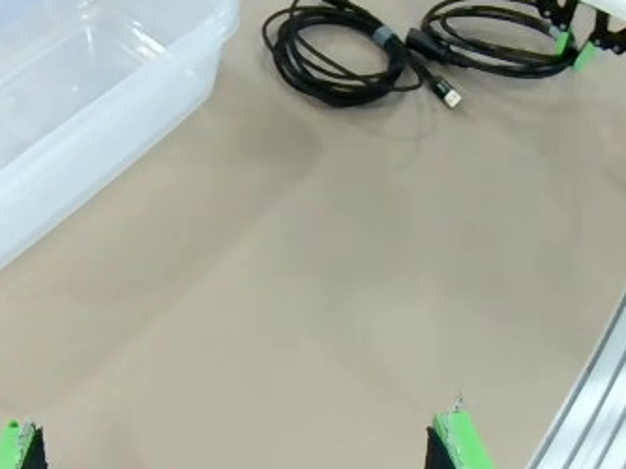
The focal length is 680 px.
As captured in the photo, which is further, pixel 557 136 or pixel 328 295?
pixel 557 136

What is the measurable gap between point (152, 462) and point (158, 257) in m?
0.152

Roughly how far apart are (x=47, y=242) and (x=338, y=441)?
0.846 feet

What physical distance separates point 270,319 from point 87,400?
141 mm

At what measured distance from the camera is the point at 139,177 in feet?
1.720

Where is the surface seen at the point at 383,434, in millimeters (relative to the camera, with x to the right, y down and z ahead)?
(50, 137, 454)

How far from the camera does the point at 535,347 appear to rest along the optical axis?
1.654 feet

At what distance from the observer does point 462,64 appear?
2.016ft

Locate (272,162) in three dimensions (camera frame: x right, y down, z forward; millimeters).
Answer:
(-32, -59, 549)

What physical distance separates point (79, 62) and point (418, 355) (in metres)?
0.379

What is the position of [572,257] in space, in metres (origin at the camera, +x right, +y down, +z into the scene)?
(0.221, 0.018, 0.549)

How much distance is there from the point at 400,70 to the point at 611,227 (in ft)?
0.774

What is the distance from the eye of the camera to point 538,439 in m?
0.468

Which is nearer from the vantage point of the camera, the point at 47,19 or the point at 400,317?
the point at 400,317

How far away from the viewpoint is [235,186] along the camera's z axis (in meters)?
0.533

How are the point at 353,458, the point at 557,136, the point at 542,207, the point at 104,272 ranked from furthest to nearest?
the point at 557,136, the point at 542,207, the point at 104,272, the point at 353,458

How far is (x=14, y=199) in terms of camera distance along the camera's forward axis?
40.1 cm

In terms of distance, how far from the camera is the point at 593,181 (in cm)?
59.4

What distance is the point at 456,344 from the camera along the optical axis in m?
0.495

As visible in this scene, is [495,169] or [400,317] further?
[495,169]

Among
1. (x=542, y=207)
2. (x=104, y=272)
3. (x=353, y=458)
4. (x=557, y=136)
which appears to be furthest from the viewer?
(x=557, y=136)

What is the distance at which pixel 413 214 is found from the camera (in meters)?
0.544

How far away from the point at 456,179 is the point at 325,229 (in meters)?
0.128
